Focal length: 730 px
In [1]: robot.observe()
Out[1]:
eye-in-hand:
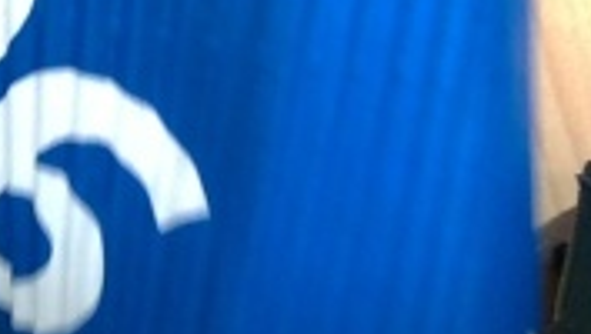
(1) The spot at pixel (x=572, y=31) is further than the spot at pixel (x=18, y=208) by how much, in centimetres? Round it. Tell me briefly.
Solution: Estimated 19 centimetres.
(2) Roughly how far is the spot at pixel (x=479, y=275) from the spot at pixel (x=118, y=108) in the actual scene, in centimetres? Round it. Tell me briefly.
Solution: The distance is about 4 centimetres.
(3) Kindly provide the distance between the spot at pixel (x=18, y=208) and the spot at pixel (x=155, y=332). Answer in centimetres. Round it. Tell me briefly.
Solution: About 2 centimetres.
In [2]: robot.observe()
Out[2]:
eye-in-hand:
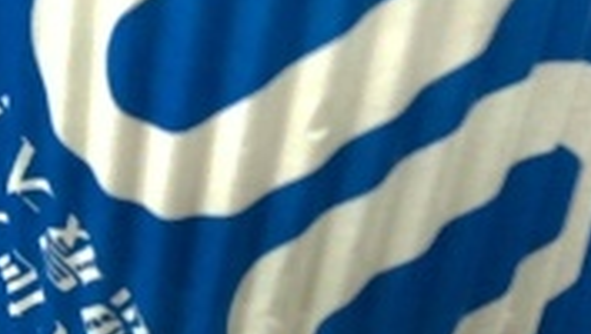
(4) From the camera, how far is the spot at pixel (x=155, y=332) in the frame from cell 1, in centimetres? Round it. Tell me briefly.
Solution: It's roughly 7 centimetres from the lens.
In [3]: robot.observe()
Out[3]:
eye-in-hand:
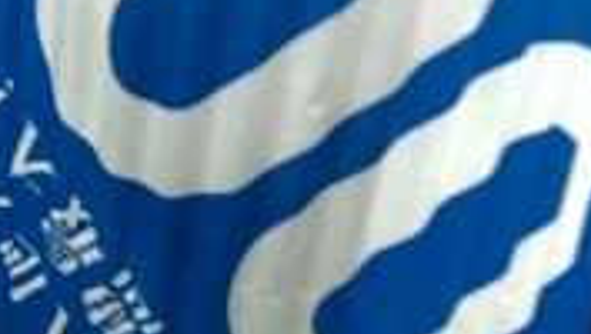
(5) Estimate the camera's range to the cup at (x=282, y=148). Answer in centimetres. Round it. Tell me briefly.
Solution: Estimated at 5 centimetres.
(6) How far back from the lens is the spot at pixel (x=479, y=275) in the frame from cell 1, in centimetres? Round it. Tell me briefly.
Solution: Maybe 7 centimetres.
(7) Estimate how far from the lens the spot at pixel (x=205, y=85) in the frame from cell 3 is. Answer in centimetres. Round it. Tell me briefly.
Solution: That's 5 centimetres.
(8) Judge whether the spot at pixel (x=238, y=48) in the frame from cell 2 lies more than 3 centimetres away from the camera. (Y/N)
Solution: Y
